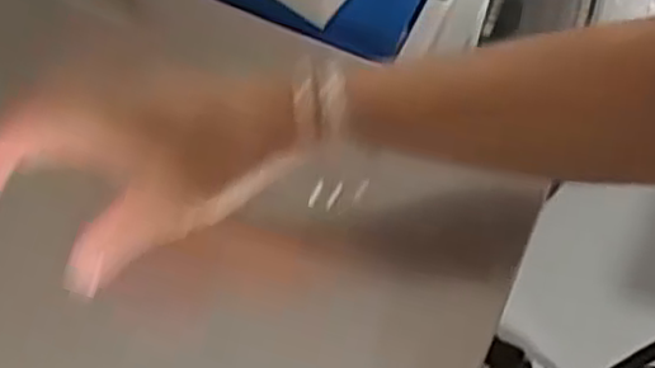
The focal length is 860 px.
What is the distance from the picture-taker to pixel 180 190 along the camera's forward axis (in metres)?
0.378

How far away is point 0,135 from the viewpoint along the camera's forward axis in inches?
14.21

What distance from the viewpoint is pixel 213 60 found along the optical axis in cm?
60.6

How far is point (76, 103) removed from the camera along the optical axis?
35.7cm

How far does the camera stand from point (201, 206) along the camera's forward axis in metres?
0.382

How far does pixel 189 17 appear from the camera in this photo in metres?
0.593

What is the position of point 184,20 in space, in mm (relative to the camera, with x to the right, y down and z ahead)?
(-100, -114, 595)

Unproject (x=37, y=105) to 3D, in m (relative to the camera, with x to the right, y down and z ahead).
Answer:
(-0.120, -0.033, 0.357)

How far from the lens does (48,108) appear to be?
14.09 inches

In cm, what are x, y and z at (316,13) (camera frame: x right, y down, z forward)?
(-0.7, -10.7, 53.3)

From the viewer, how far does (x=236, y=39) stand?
0.595 meters

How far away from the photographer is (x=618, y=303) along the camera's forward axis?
1.337m
